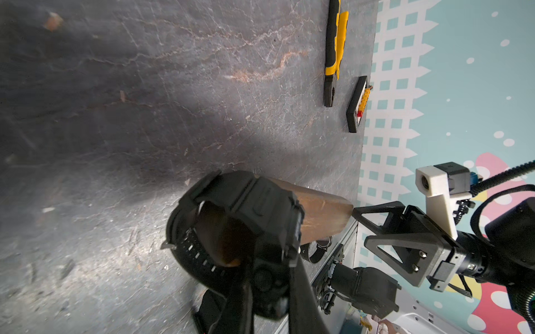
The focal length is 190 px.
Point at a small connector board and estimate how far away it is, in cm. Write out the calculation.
Pixel: (361, 94)
Endpoints: (349, 130), (367, 76)
Size in pixels = √((367 − 349)² + (130 − 76)²) = 57 px
Physical size ≈ 15.1 cm
Depth = focal length × physical size / size in pixels = 190 × 15.1 / 57 = 50.3 cm
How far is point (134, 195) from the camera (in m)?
0.13
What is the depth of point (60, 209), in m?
0.10
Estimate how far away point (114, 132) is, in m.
0.12
